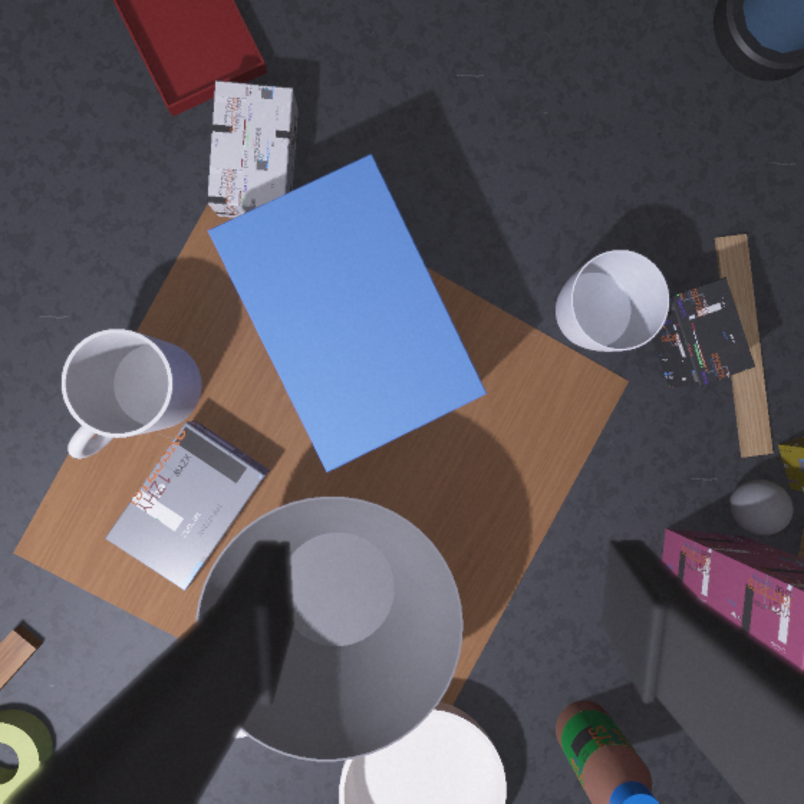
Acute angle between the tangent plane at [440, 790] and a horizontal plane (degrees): 0 degrees
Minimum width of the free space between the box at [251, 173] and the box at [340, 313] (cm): 0.4 centimetres
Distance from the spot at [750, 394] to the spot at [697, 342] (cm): 9.1 centimetres
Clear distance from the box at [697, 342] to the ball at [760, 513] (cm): 8.7 centimetres
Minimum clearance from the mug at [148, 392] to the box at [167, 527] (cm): 0.6 centimetres
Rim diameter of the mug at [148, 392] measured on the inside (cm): 6.5 centimetres
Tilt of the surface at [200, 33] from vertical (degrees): 90 degrees
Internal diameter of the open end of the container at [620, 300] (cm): 6.9 centimetres
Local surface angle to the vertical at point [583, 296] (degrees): 90 degrees
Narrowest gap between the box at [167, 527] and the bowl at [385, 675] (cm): 3.2 centimetres
